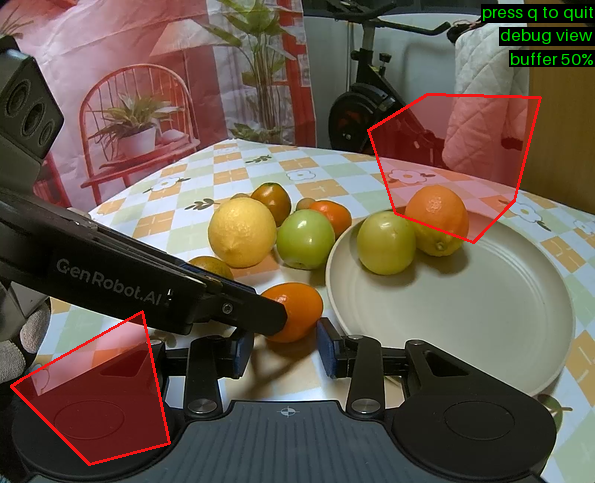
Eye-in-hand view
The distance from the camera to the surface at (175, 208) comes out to 35.1 cm.
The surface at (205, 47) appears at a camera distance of 72.1 cm.
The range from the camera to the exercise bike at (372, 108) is 102.5 cm.
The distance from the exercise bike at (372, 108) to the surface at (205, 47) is 71.8 cm.
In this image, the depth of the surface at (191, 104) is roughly 82.1 cm.
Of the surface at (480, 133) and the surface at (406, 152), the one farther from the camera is the surface at (406, 152).
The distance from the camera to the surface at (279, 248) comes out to 21.7 cm.
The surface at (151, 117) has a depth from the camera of 77.5 cm.
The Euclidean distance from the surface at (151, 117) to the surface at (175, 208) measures 67.2 cm.
